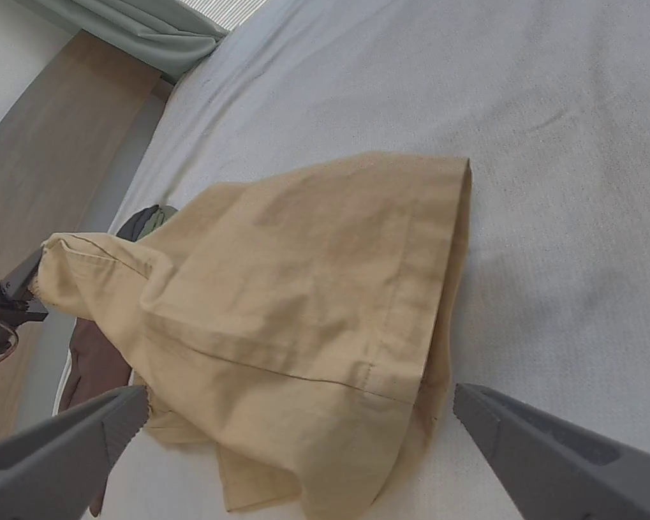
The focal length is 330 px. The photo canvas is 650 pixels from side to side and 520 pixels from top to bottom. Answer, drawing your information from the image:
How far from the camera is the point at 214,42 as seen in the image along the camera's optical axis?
1.023 m

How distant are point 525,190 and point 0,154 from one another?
1230mm

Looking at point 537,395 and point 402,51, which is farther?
point 402,51

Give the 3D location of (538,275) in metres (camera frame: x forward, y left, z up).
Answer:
(0.158, -0.111, -0.010)

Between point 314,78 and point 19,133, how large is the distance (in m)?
1.009

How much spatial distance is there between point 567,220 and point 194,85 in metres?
1.082

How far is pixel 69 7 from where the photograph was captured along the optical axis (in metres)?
0.768

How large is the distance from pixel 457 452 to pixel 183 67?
1386 mm

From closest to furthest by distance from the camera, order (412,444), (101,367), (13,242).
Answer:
(412,444) < (101,367) < (13,242)

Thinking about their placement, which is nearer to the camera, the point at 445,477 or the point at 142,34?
the point at 445,477

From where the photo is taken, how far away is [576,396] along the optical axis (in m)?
0.127

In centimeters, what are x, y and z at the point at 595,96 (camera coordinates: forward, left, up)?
(15.7, -17.0, 9.5)

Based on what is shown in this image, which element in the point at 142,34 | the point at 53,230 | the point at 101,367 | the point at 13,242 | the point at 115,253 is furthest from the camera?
the point at 142,34

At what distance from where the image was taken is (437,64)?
259 millimetres

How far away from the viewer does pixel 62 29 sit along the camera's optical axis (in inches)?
34.21

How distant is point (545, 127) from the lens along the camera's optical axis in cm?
17.6

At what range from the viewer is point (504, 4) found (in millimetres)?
228

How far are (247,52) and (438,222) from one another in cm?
76.7

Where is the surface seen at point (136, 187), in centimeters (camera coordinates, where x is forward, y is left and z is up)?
(84.8, 54.4, 20.2)

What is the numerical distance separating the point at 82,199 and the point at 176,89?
0.572 m

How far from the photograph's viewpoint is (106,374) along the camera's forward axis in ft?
1.392

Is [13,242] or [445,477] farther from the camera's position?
[13,242]

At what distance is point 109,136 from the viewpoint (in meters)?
0.972
